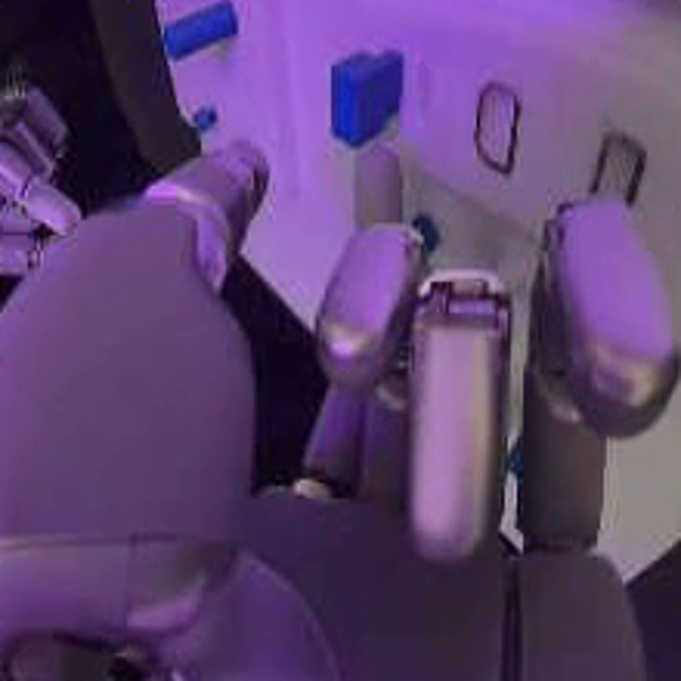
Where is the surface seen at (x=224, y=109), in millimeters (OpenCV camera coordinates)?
(-69, -110, 228)

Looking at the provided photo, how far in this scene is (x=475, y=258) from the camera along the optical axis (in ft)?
0.516

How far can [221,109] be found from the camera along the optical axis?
0.231 metres

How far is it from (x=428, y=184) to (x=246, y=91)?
0.114m

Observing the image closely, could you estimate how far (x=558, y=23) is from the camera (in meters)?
0.087

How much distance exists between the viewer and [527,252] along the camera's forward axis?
0.435 ft

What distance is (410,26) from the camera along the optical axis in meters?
0.120

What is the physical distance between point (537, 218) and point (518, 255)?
0.019m

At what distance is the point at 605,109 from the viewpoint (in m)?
0.088

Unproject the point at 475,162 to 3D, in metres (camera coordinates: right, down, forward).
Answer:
(0.044, -0.044, 0.127)

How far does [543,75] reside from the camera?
97mm

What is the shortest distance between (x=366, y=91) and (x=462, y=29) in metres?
0.033

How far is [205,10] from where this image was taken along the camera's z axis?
16.9 cm

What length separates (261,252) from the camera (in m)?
0.313

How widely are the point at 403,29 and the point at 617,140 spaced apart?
7.4 cm

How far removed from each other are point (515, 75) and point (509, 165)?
0.072ft

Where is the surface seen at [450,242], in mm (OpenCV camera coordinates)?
(44, -30, 164)
